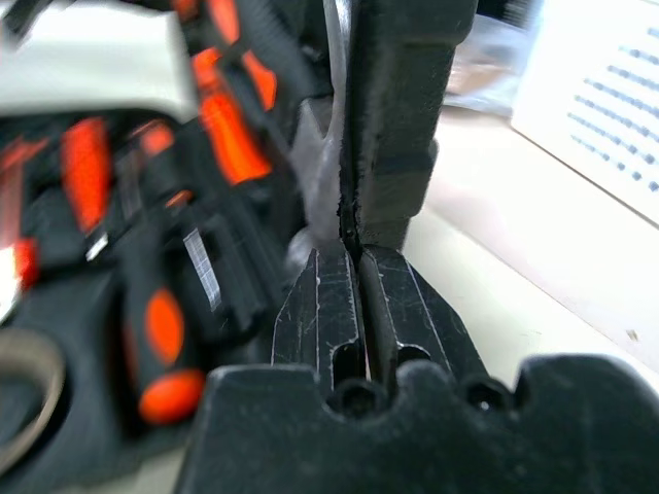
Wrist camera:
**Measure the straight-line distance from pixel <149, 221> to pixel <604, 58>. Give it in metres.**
0.33 metres

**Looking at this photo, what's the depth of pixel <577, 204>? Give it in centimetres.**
31 centimetres

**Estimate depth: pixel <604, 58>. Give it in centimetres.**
29 centimetres

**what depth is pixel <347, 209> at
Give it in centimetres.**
10 centimetres

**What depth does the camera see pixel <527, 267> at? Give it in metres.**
0.25 metres

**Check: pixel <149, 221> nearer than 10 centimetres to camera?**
no

